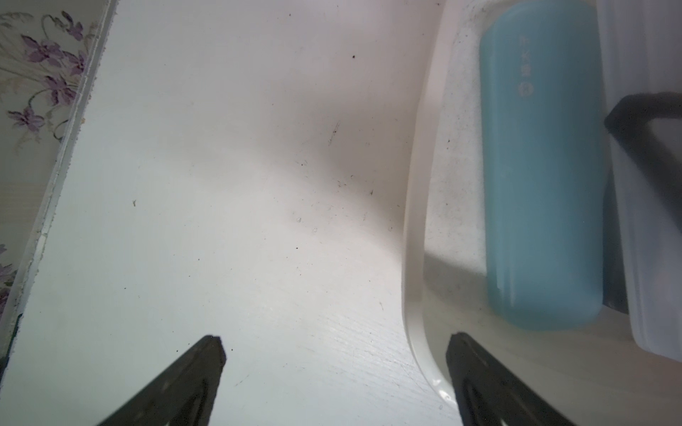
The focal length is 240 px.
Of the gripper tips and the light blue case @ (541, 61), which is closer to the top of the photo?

the light blue case @ (541, 61)

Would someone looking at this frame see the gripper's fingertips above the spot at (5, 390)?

yes

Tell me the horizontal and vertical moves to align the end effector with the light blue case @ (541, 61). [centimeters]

right by 14.3 / up by 10.0

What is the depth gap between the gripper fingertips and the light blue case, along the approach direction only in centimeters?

13.2

